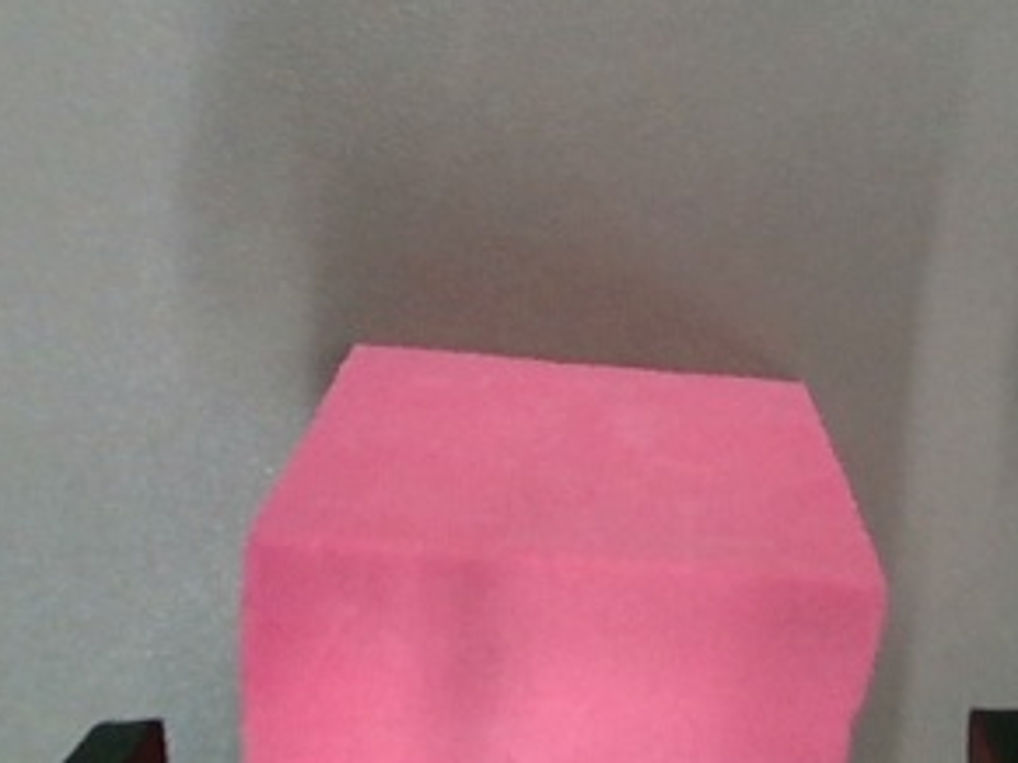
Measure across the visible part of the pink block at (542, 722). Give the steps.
Actual size: about 5.2 cm
Edge pixels: (248, 700), (848, 746)
Size in pixels = sqrt((848 - 248)^2 + (746 - 700)^2) = 602 px
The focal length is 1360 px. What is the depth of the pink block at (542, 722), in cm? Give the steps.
Depth = focal length * actual size / size in pixels = 1360 * 5.2 / 602 = 11.7 cm
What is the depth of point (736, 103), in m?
0.176
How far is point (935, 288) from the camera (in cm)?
18.4
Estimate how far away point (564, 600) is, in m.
0.116
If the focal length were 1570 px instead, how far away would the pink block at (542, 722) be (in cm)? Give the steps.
Depth = focal length * actual size / size in pixels = 1570 * 5.2 / 602 = 13.6 cm
